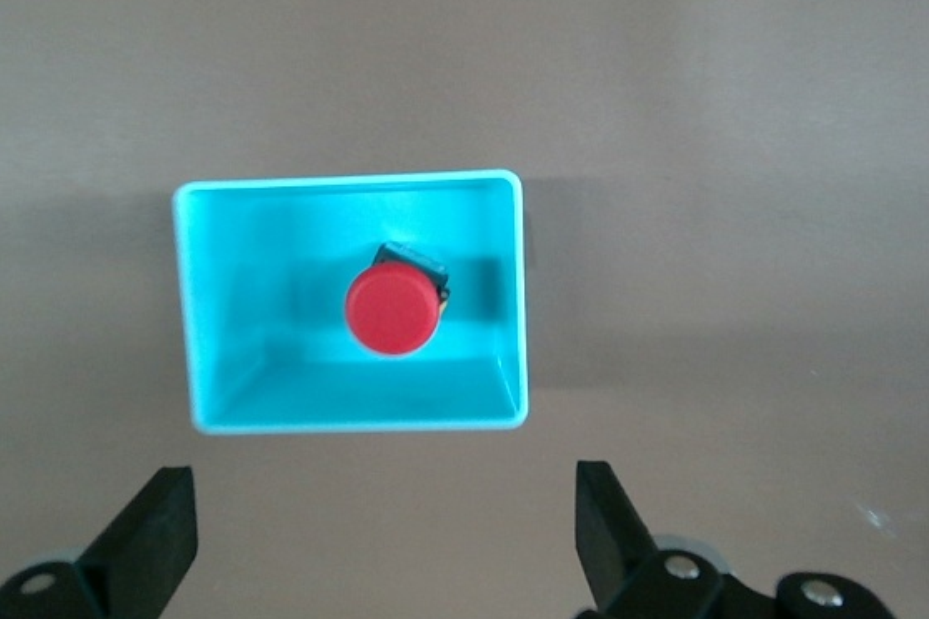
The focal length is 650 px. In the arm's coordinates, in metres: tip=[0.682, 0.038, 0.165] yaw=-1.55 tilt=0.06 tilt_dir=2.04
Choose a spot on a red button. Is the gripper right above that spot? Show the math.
Red button: at (390, 310)
Spot straight below the gripper: (419, 355)
Offset right in the picture ≈ -0.012 m
Offset up in the picture ≈ 0.019 m
Picture right, in the arm's axes = (cos(yaw), sin(yaw)) = (cos(-1.55), sin(-1.55)) = (0.021, -1.000)
Picture up, in the arm's axes = (-sin(yaw), cos(yaw)) = (1.000, 0.021)
Move = offset right × picture right + offset up × picture up = -0.012 × (0.021, -1.000) + 0.019 × (1.000, 0.021) = (0.019, 0.012) m
Goal = tip + move = (0.682, 0.038) + (0.019, 0.012) = (0.701, 0.050) m
Distance to move = √(0.019² + 0.012²) = 0.022 m
Lined up (within 0.02 m)? 0.022 ≥ 0.02, so no
